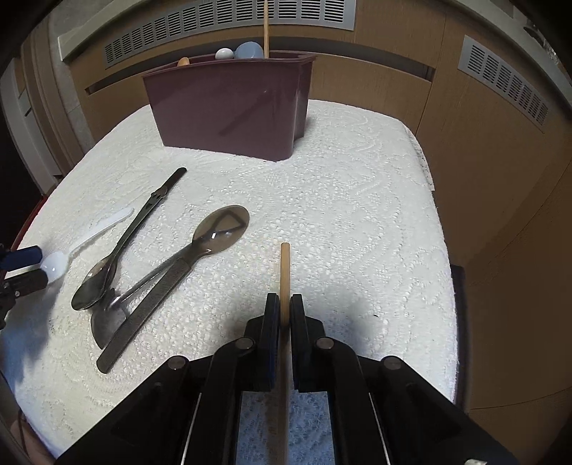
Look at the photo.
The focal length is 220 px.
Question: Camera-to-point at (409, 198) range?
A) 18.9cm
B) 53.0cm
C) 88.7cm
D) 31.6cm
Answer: A

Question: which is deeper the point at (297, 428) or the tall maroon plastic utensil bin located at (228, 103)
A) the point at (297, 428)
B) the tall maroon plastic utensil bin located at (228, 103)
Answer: B

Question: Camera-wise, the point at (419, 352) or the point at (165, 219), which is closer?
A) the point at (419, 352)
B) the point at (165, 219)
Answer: A

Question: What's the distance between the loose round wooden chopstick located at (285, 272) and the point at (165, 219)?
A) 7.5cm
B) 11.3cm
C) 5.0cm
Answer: B

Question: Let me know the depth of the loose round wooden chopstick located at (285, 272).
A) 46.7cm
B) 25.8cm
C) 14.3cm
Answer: C

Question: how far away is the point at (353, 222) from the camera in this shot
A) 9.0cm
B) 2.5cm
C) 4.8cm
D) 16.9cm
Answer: D

